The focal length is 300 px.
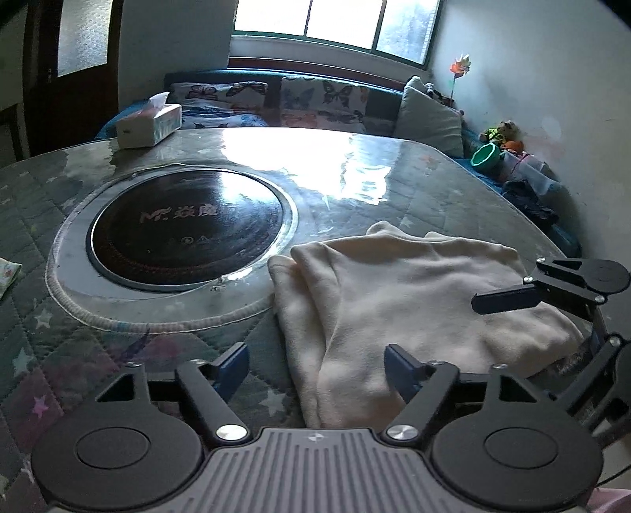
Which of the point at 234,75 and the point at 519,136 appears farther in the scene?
the point at 519,136

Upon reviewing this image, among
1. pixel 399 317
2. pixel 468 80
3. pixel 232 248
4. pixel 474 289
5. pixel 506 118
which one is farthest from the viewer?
pixel 468 80

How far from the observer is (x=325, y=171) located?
0.428m

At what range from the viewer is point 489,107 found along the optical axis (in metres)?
1.900

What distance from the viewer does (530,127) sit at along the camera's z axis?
1.577 m

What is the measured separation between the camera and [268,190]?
0.357m

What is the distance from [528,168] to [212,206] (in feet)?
6.604

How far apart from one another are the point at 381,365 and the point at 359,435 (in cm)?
10.9

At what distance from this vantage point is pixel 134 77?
131.9 centimetres

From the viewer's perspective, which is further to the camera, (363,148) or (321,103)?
(321,103)

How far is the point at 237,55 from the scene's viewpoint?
1896 millimetres

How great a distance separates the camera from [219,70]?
153.2 centimetres

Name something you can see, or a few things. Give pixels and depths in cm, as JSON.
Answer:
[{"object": "cream garment", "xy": [414, 300], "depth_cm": 21.9}]

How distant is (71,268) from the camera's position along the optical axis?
206 mm

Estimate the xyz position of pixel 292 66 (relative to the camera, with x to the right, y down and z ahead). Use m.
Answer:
(-0.199, -1.680, 1.888)

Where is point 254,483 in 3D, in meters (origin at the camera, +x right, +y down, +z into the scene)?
(-0.012, 0.038, 0.044)

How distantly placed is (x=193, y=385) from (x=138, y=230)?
0.249 metres

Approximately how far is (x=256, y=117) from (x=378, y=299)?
1.709m
